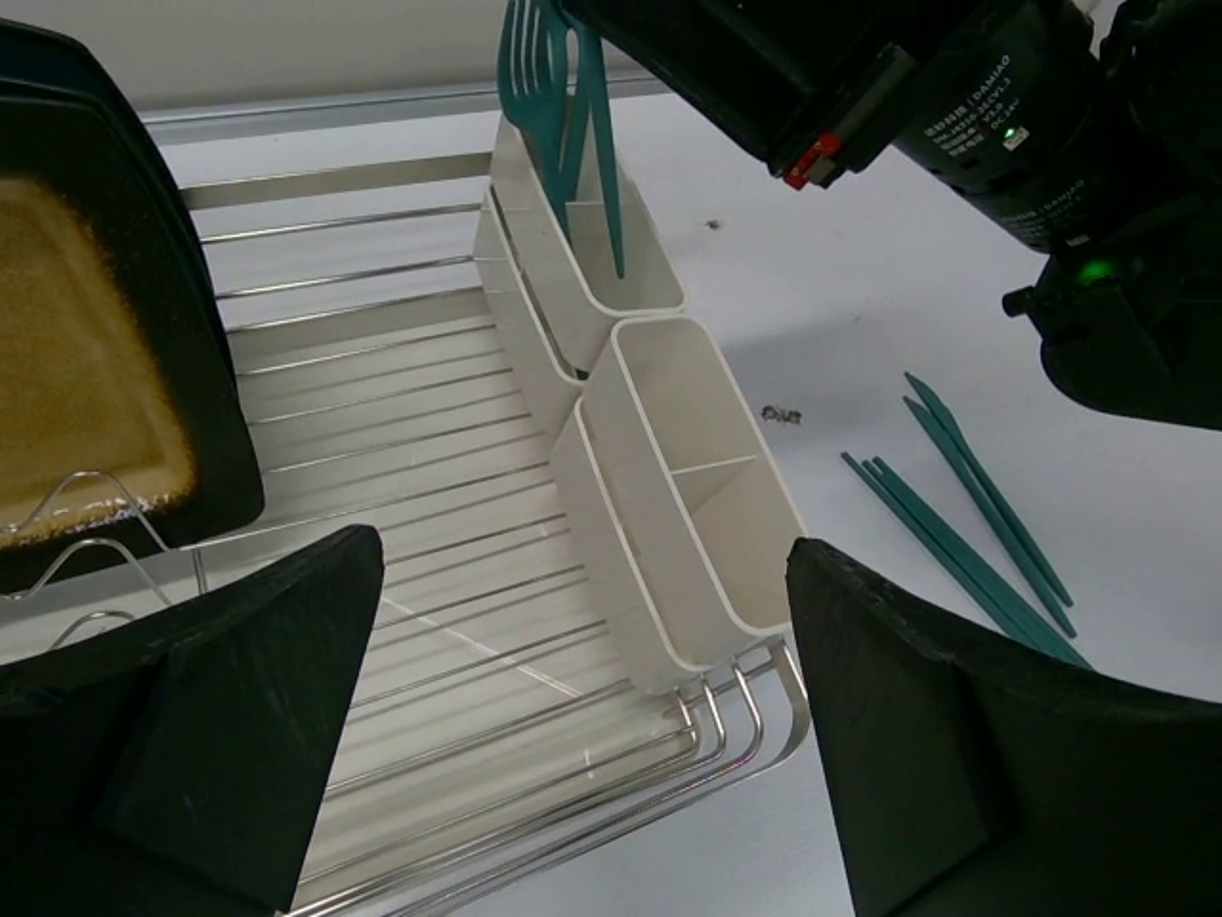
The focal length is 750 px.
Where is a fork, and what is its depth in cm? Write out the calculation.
Pixel: (531, 65)
Edges: (506, 117), (566, 117)
Apparent size = 566 - 506 = 60 px
Actual size: about 2.3 cm
Distance = focal length * actual size / apparent size = 750 * 2.3 / 60 = 28.7 cm
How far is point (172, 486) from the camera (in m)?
0.314
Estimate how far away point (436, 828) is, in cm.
33.6
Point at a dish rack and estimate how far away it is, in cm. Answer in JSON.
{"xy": [413, 396], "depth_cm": 43.0}
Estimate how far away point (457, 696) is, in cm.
36.4
